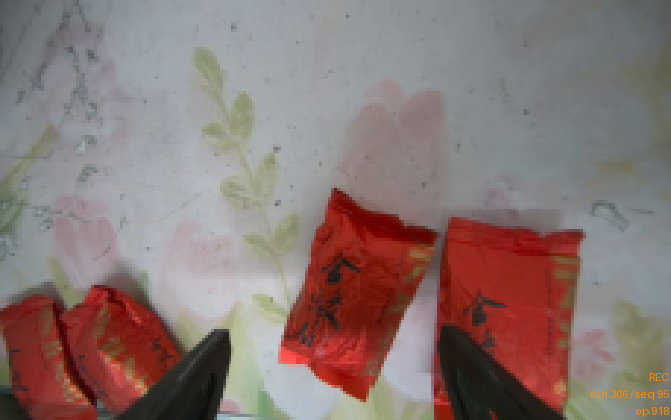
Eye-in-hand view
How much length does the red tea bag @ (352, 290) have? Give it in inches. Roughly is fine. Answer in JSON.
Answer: {"result_in": 3}
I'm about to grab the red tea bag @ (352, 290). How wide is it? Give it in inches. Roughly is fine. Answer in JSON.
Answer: {"result_in": 2}
